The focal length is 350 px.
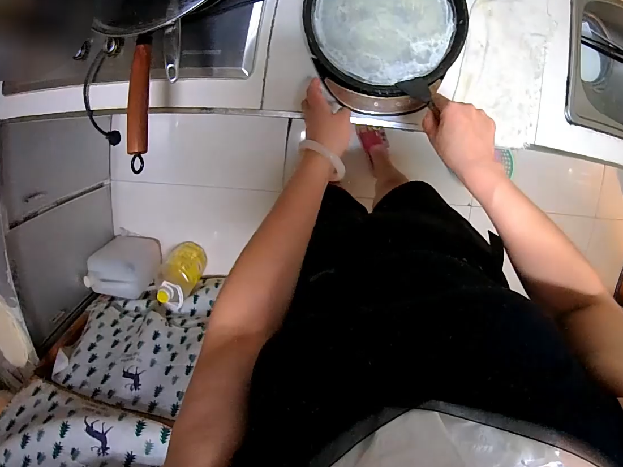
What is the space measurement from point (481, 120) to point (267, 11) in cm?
41.1

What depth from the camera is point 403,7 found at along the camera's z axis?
0.483 m

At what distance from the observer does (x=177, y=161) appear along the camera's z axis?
151.1 centimetres

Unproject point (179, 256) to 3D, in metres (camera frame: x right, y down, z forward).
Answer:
(-0.520, 0.094, 1.293)

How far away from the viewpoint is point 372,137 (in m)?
1.218

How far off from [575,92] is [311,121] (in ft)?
1.906

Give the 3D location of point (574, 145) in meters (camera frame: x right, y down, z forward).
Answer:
(0.565, -0.191, 0.582)

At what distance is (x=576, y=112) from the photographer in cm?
55.1

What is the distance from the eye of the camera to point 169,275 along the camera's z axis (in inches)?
47.15

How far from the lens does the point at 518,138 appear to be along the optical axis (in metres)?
0.580

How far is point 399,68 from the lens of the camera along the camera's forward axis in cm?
52.6

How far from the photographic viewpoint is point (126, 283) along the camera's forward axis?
1.131 metres

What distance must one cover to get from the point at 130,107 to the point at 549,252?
54.1cm

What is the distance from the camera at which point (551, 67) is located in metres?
0.525

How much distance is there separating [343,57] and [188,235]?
1044 mm

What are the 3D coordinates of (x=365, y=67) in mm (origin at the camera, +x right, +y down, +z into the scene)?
(81, -276, 529)

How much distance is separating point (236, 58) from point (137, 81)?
0.658 feet

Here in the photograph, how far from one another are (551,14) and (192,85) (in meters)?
0.720
